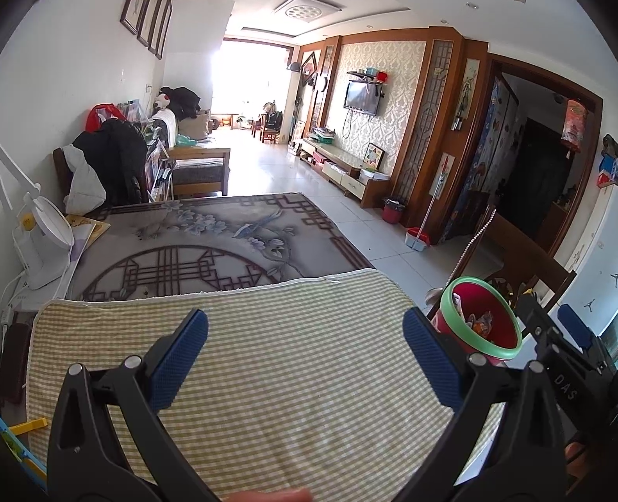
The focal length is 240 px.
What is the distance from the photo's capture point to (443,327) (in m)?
0.424

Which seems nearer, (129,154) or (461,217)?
(129,154)

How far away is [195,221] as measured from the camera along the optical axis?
577 millimetres

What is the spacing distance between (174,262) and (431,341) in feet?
1.592

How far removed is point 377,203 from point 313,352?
2677mm

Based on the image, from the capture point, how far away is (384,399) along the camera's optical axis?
297 mm

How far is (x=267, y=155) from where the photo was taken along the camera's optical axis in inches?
151.03

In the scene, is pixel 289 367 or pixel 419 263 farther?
pixel 419 263

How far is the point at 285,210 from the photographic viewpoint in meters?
0.713

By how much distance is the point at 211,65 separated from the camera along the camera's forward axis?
249.7 centimetres

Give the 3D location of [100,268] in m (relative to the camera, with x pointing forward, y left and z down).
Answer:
(0.368, 0.441, 0.042)

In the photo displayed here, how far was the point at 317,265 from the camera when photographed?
0.531 metres

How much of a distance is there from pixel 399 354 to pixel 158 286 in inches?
17.71

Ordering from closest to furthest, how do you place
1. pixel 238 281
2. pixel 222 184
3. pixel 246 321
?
1. pixel 246 321
2. pixel 238 281
3. pixel 222 184

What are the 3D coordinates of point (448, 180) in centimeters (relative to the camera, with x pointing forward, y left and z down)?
(203.0, -139.0, -68.5)

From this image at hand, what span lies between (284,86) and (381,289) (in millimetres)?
5131

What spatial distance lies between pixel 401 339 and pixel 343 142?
140.33 inches

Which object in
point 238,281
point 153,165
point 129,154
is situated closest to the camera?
point 238,281

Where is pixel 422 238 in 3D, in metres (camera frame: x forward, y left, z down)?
(2.187, -1.117, -0.120)

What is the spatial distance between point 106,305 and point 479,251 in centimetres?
331.8

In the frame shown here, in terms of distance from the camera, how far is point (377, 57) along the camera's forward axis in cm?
242.6

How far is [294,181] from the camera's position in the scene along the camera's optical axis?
3.054 meters

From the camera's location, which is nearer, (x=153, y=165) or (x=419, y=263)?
(x=153, y=165)
